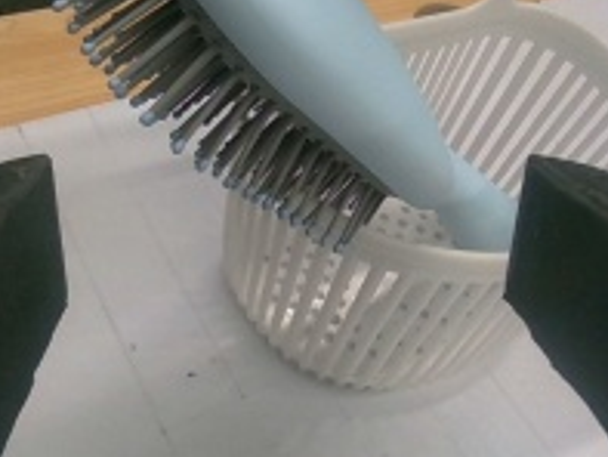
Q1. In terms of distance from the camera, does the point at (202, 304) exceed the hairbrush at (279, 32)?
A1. Yes

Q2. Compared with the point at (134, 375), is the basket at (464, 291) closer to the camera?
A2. Yes

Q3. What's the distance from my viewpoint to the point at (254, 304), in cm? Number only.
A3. 24

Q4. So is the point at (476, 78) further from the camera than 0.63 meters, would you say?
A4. No

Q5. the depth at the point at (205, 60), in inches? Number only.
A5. 5

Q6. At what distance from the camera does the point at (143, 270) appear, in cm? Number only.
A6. 26

